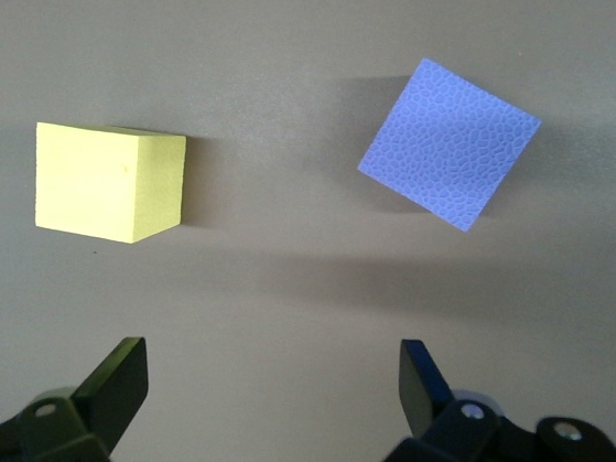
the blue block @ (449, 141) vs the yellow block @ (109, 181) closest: blue block
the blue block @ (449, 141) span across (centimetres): 5.9
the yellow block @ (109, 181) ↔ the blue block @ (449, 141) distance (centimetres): 17.6
